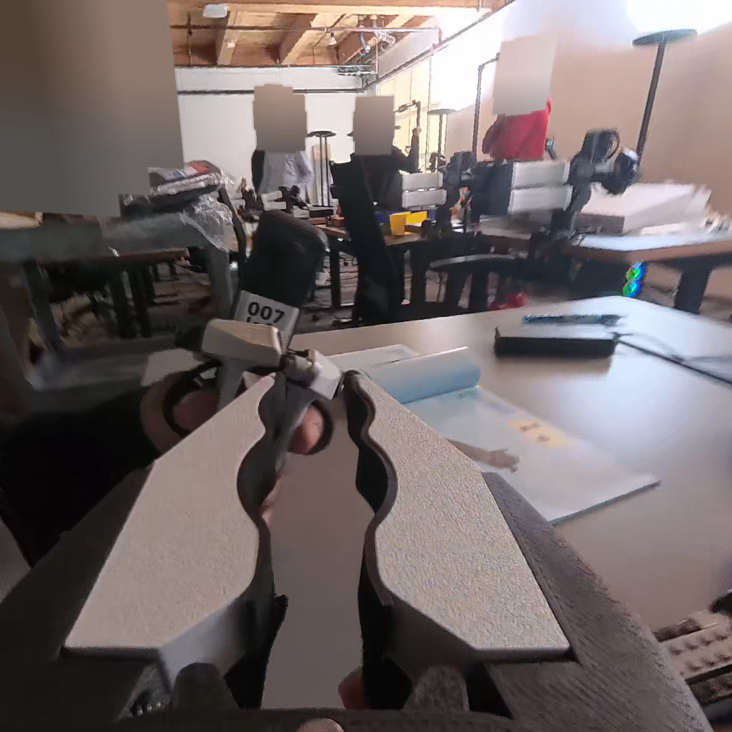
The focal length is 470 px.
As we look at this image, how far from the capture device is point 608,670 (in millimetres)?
61

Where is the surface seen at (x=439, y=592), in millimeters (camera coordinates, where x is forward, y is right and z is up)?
(69, 11, -35)

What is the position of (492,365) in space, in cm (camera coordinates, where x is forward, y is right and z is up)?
(57.2, 14.4, -0.5)

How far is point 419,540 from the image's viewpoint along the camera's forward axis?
7.9cm

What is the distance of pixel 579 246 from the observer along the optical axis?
1.366m

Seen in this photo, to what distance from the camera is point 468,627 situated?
6.5cm

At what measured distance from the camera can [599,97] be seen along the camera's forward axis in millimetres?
4907

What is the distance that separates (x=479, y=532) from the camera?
0.269 ft

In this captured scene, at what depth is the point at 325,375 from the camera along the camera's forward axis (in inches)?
6.88

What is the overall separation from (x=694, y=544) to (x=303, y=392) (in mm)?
254

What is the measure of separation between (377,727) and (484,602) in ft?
0.088

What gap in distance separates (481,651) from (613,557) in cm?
25.6

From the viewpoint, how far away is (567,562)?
3.06 inches

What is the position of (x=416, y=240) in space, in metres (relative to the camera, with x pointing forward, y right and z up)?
(1.963, 0.182, 0.472)

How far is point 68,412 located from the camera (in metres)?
0.318

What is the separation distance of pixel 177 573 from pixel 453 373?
17.03 inches
